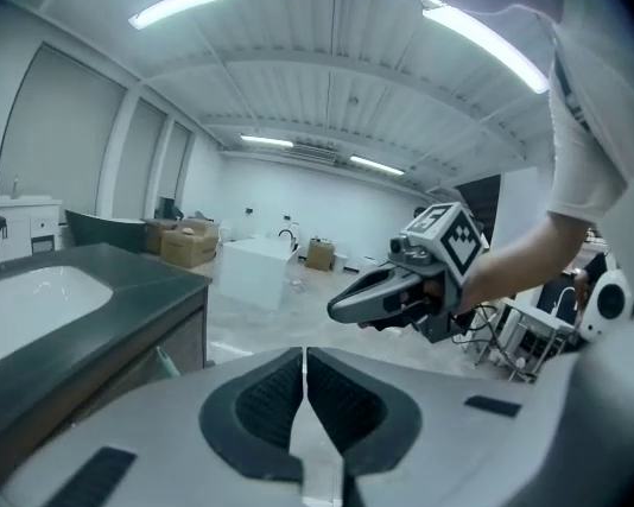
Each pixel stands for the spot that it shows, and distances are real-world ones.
Q1. Tell me how far it is between point 228,353 and point 418,147.
A1. 4.08 metres.

Q2. So how far away from us is point 232,314 in this picture?
A2. 1.50 metres.

Q3. From the viewpoint of this shot, is point 461,248 under 0.3 metres away?
A3. Yes.

Q4. Which sits further from the lens, point 423,183 or point 418,147?
A4. Point 423,183.

